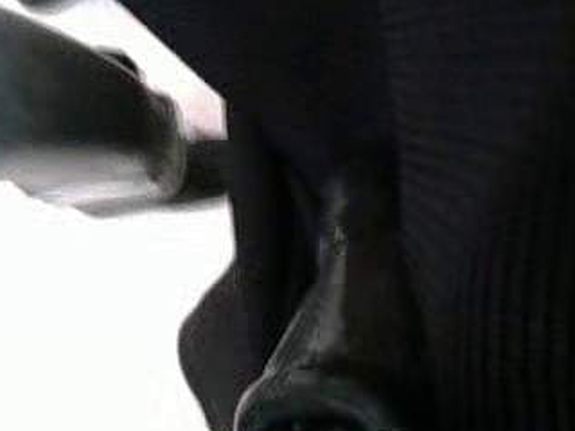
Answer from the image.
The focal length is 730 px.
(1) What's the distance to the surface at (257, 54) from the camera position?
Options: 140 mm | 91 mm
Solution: 91 mm
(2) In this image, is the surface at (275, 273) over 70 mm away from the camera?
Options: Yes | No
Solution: Yes
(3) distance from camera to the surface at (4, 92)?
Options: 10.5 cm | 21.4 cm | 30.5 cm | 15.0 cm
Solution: 30.5 cm
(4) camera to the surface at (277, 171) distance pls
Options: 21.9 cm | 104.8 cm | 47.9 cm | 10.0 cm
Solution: 10.0 cm
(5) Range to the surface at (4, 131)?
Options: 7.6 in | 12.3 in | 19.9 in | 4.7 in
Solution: 12.3 in
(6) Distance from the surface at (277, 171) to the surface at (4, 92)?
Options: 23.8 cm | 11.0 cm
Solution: 23.8 cm
